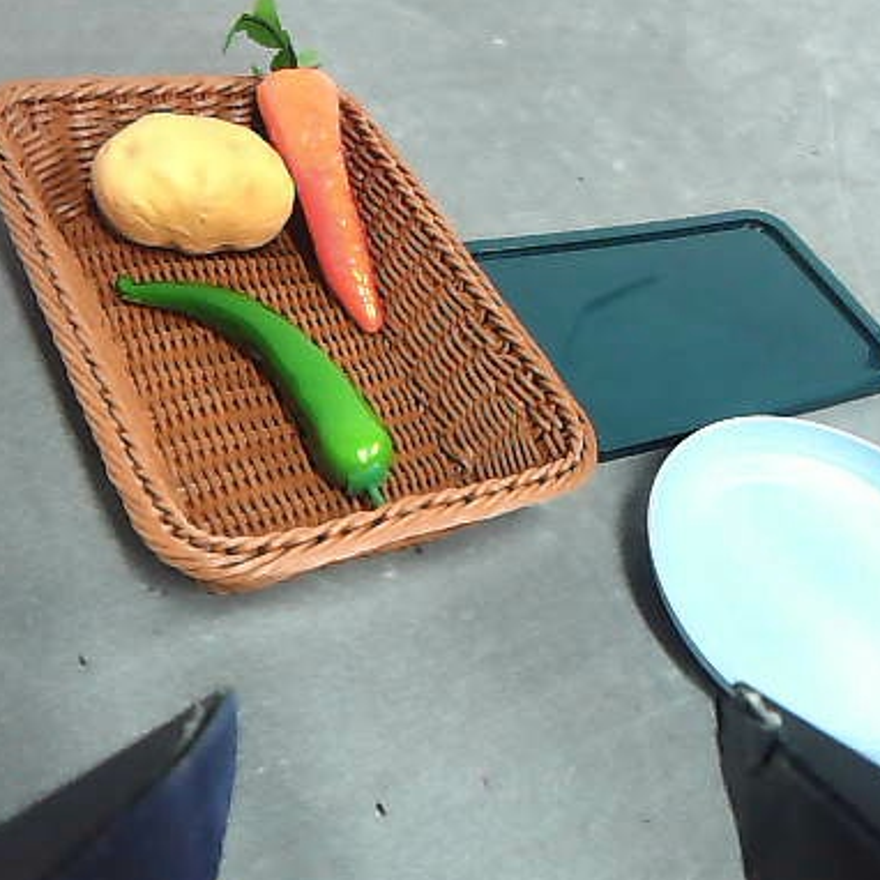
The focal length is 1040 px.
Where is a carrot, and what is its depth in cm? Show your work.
Location: (321, 164)
Edges: (256, 6), (382, 305)
Span in the image = √((382 - 256)² + (305 - 6)²) = 324 px
True span ≈ 16.1 cm
Depth = focal length · true span / span in the image = 1040 · 16.1 / 324 = 51.7 cm
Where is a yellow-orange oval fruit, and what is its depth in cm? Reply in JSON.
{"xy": [192, 183], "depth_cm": 47.8}
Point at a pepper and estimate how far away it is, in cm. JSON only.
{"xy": [332, 411], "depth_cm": 44.0}
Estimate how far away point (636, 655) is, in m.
0.460
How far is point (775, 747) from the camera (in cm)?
11.1
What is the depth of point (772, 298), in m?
0.658
